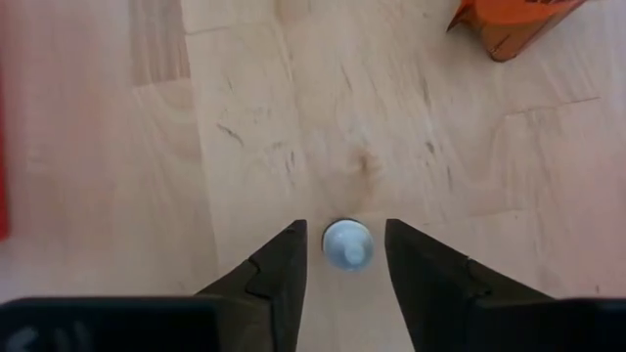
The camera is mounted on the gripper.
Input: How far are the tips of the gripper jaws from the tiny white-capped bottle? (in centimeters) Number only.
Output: 1.0
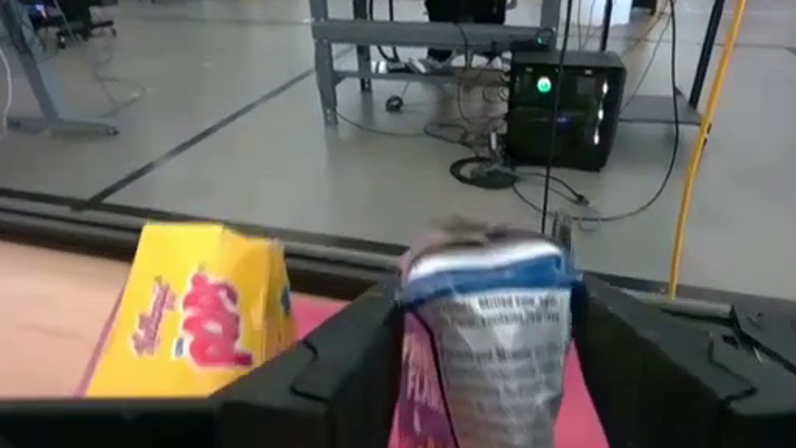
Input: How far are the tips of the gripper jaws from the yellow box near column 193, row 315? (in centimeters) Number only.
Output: 5.8
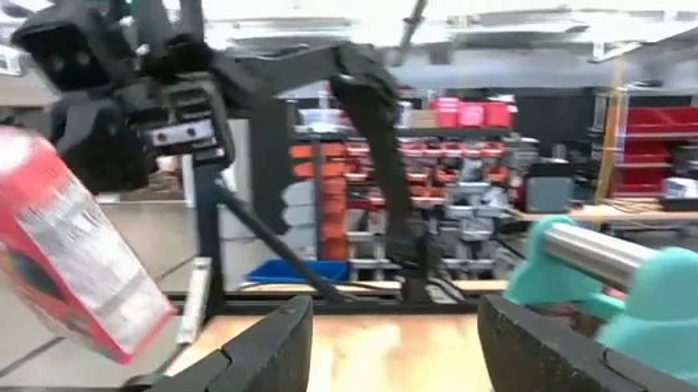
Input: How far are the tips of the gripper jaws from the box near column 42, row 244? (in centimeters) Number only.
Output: 17.2
